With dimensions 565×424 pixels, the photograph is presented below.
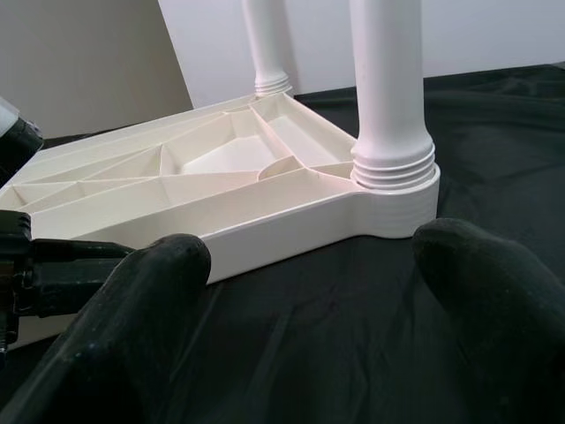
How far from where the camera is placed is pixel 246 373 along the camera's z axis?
0.513 ft

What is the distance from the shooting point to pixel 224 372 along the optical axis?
6.25 inches

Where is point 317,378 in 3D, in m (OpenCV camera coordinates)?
(0.015, 0.072, 0.149)

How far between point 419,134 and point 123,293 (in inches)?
7.00

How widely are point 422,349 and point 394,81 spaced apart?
0.420 feet

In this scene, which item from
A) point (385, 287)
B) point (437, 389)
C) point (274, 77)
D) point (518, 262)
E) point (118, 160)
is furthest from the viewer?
point (274, 77)

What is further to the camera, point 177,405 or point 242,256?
point 242,256

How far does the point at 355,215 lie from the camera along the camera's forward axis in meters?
0.22

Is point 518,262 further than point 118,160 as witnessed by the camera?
No

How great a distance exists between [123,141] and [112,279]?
33.4 cm

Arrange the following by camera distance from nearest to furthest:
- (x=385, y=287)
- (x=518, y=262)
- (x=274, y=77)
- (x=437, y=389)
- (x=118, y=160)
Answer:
(x=518, y=262)
(x=437, y=389)
(x=385, y=287)
(x=118, y=160)
(x=274, y=77)

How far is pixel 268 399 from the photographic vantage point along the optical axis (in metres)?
0.14

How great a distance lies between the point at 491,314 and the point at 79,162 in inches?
14.45

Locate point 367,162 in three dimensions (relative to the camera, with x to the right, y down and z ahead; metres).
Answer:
(0.049, -0.025, 0.204)

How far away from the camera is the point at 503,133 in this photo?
12.42 inches

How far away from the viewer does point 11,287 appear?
0.438 feet

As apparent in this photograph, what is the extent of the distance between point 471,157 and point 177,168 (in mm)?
277

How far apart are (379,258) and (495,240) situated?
0.13 m

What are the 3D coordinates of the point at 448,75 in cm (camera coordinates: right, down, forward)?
(20.8, -16.4, 44.5)

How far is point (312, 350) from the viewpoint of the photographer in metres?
0.16

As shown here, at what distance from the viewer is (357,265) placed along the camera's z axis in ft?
0.68

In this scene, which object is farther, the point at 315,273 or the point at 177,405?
the point at 315,273

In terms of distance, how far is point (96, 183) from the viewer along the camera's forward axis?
28.0 cm
